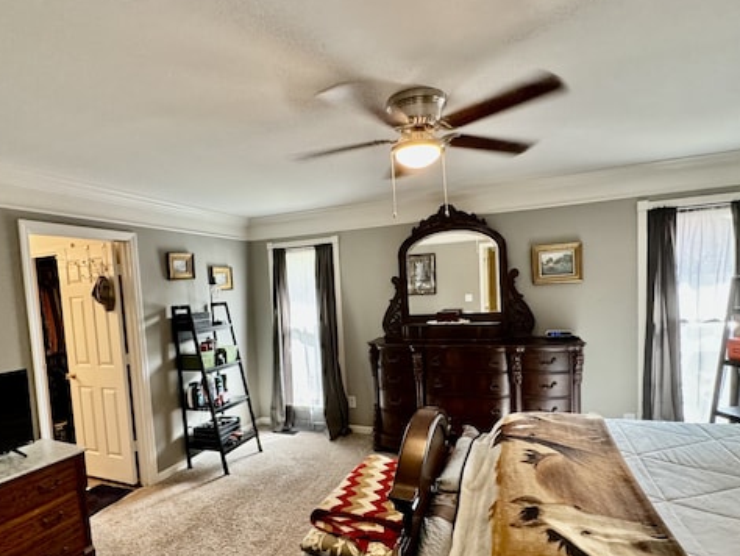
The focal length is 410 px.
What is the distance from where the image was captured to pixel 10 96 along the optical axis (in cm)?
167

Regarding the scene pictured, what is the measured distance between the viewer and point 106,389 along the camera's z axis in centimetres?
335

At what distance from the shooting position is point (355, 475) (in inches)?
84.3

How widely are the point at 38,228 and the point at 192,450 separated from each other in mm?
2206

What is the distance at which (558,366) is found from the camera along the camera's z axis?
10.9ft

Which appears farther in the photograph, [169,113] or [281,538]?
[281,538]

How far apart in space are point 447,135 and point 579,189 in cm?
200

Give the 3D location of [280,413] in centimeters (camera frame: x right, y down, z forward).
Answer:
(-102, 154, 449)

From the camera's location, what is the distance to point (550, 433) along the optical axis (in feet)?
6.37

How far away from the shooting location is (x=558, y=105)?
2111 mm

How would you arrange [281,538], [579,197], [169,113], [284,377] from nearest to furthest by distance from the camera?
[169,113] → [281,538] → [579,197] → [284,377]

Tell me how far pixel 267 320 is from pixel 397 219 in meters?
1.89

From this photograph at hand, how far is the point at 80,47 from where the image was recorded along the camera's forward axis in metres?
1.39

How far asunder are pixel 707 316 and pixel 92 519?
4.85m

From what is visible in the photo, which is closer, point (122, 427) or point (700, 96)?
point (700, 96)

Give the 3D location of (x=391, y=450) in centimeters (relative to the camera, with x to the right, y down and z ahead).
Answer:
(19, 163, 374)

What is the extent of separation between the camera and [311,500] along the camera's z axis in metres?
2.93

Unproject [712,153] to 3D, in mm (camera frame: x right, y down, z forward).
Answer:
(2420, -856, 3147)

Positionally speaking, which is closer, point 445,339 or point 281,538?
point 281,538

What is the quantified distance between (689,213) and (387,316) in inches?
100

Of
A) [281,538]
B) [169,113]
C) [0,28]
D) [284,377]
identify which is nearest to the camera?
[0,28]

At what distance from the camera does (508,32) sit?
4.87 feet

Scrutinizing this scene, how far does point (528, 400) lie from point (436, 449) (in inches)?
70.8
